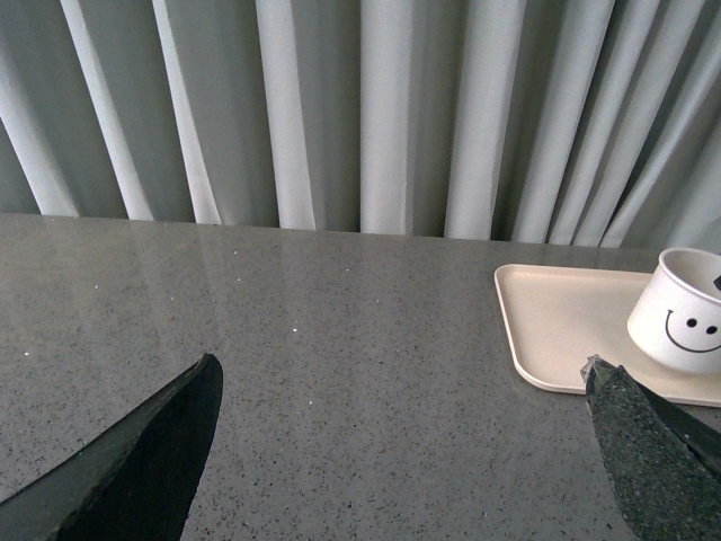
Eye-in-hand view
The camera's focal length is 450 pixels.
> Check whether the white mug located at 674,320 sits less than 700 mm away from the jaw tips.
yep
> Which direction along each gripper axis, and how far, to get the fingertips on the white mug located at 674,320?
right 272 mm, then down 162 mm, then forward 246 mm
